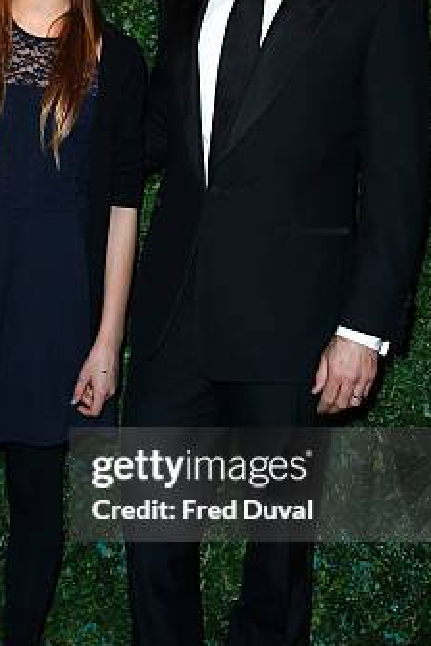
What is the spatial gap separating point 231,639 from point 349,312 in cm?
71

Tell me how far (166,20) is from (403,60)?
1.67 feet

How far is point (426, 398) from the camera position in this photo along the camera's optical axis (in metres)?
2.96

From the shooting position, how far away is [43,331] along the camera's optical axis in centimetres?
250

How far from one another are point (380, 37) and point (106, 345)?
0.75 metres

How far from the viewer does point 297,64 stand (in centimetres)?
237

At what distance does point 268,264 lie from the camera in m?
2.42

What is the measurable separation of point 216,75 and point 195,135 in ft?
0.38

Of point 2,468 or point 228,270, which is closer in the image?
point 228,270

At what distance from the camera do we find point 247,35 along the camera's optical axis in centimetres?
243

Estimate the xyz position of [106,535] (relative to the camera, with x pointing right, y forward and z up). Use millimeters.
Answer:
(-247, 3055, -483)

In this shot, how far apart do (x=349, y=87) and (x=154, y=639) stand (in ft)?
3.67

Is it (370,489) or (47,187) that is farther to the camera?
(370,489)

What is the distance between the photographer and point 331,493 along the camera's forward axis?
9.88ft

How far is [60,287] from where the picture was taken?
2.49m

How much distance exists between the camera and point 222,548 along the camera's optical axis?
10.0ft

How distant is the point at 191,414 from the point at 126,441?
0.19 metres

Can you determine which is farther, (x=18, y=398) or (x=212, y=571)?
(x=212, y=571)

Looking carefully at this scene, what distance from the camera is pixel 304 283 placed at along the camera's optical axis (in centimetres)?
243

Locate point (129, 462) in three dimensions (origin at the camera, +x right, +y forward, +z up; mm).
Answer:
(-177, 2783, -289)

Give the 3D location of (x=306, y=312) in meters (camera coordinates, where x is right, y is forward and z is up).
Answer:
(0.17, 2.44, 0.02)
